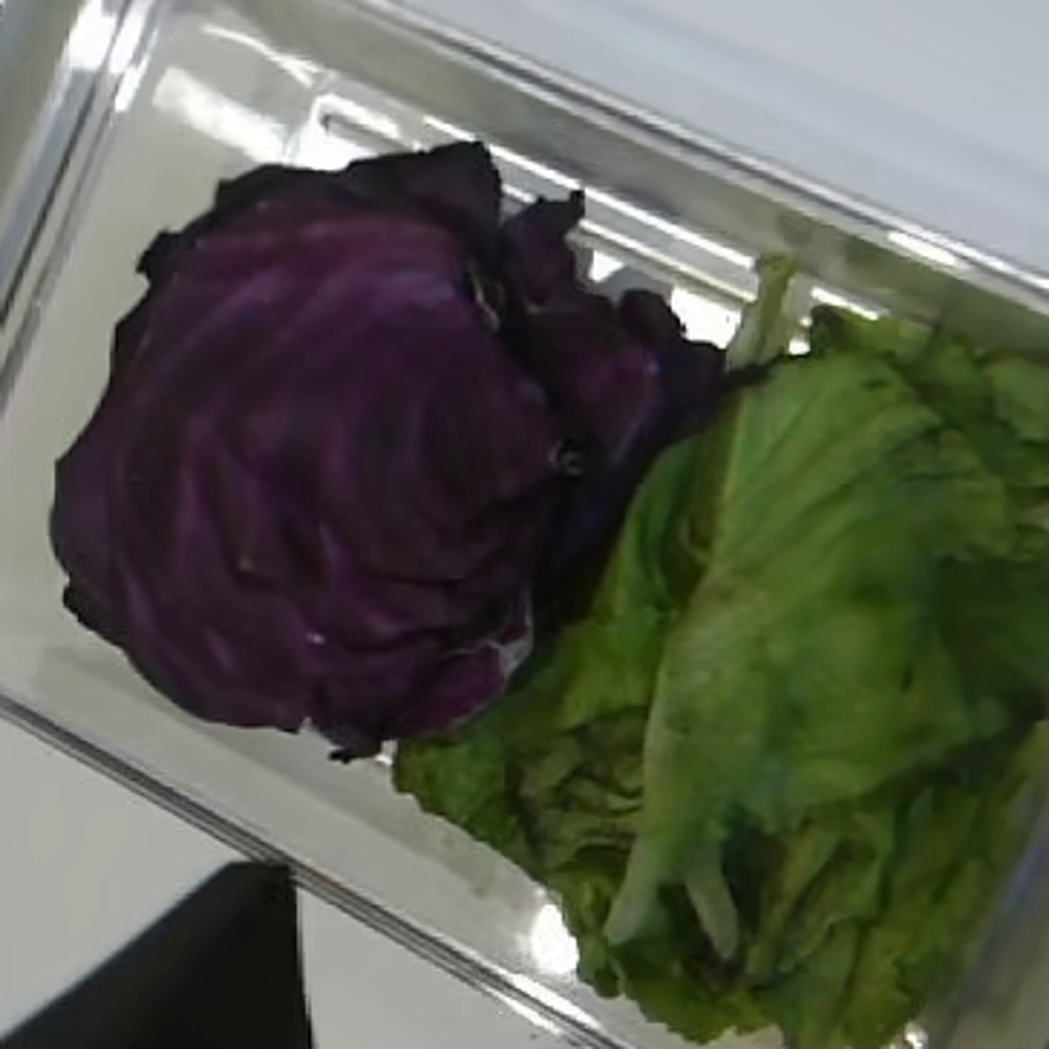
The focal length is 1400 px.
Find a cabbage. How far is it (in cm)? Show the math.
Position in the image: (321, 488)
Edges: (164, 696), (506, 211)
Size in pixels = √((506 − 164)² + (696 − 211)²) = 593 px
Physical size ≈ 10.5 cm
Depth = focal length × physical size ÷ size in pixels = 1400 × 10.5 ÷ 593 = 24.8 cm
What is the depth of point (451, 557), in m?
0.22
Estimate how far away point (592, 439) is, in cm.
23.0
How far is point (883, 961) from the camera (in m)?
0.24
